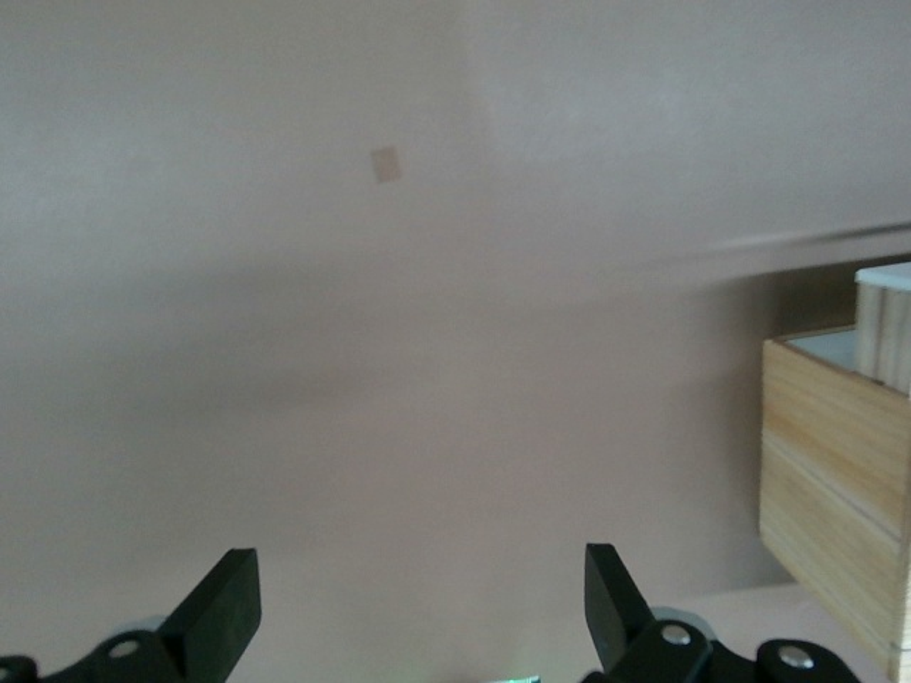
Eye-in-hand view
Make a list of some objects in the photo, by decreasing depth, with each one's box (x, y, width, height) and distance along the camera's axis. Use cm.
1. light wooden box: [760, 330, 151, 353], 49.6 cm
2. light wooden box: [855, 263, 56, 131], 43.6 cm

